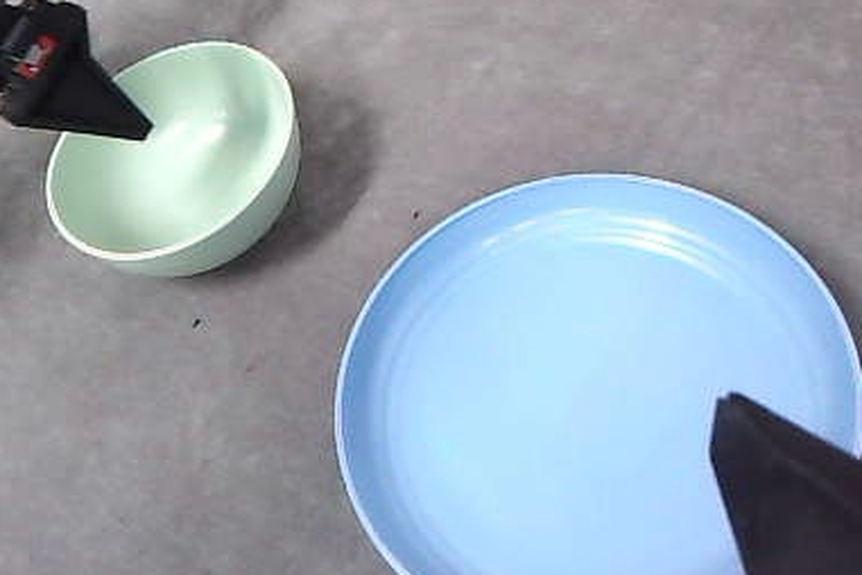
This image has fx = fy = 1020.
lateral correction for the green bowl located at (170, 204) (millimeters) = 91 to the left
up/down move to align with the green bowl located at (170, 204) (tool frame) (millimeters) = 139 down
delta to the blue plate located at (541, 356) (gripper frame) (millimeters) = 86 to the right; 151 down; 270 forward
